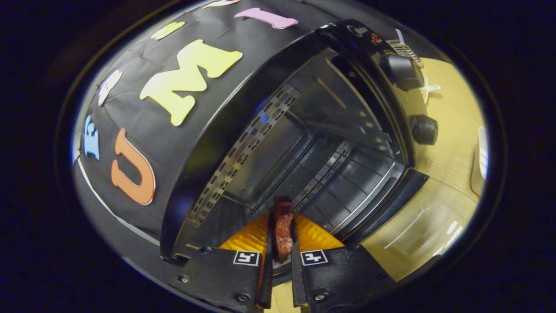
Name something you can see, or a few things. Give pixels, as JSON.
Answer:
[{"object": "perforated metal strip", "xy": [243, 152]}, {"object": "wire rack", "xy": [348, 182]}]

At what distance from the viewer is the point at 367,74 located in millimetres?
62

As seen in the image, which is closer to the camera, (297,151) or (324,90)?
(324,90)

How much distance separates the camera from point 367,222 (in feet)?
0.377

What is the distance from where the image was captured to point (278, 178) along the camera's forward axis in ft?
0.927

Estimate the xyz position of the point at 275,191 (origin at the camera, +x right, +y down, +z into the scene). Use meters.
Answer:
(-0.012, 0.071, 0.258)

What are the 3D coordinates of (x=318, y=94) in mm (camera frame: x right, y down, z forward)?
(38, -78, 128)

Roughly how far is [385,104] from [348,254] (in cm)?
12.0

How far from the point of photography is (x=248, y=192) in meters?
0.309

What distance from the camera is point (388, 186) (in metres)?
0.115

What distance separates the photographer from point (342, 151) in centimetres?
19.5

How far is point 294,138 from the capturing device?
296 mm

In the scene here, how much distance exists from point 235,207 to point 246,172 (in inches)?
3.66

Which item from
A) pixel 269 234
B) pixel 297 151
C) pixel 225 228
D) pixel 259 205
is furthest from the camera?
pixel 297 151

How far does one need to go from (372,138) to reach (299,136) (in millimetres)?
176

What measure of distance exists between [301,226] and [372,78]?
0.145 m

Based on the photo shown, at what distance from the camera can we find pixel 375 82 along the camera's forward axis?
6.4 cm
